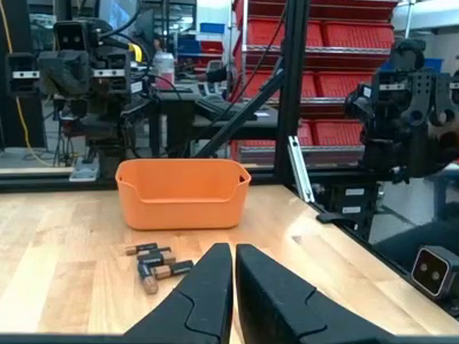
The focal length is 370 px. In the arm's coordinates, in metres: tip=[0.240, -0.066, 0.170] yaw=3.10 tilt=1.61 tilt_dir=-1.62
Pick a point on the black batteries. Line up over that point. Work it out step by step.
Black batteries: at (154, 259)
Going straight down, the gripper lands: below the picture
Offset right in the picture: about -0.068 m
Offset up in the picture: about 0.317 m
Picture right, in the arm's axes = (cos(yaw), sin(yaw)) = (cos(3.10), sin(3.10)) = (-0.999, 0.042)
Picture up, in the arm's axes = (-sin(yaw), cos(yaw)) = (-0.042, -0.999)
Move = offset right * picture right + offset up * picture up = -0.068 * (-0.999, 0.042) + 0.317 * (-0.042, -0.999) = (0.055, -0.320) m
Target = tip + move = (0.240, -0.066) + (0.055, -0.320) = (0.295, -0.386) m
Length of the move = sqrt(0.055^2 + (-0.320)^2) = 0.325 m
Lined up already (within 0.02 m)? 0.325 >= 0.02, so no
